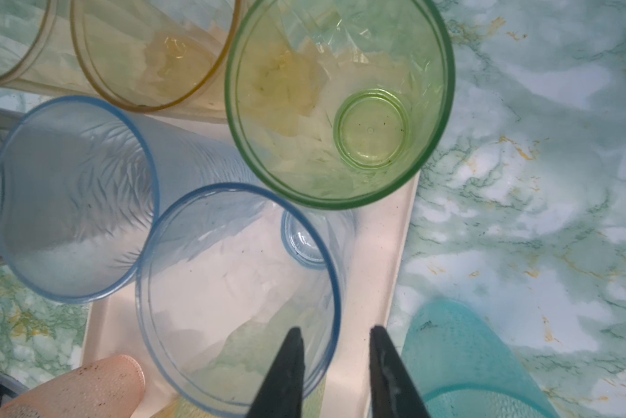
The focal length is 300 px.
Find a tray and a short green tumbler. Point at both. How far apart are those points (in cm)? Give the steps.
Tray: pixel (384, 217), depth ≈ 24.3 cm
Short green tumbler: pixel (354, 116), depth ≈ 24.5 cm
Offset in the image plane ≈ 7.8 cm
Depth offset = 24.5 - 24.3 = 0.2 cm
Straight-line distance = sqrt(offset in the image plane^2 + depth offset^2) = sqrt(7.8^2 + 0.2^2) = 7.8 cm
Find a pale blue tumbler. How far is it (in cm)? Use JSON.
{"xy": [488, 405], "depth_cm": 12.3}
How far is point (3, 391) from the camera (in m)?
0.327
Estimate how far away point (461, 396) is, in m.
0.126
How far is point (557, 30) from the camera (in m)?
0.221
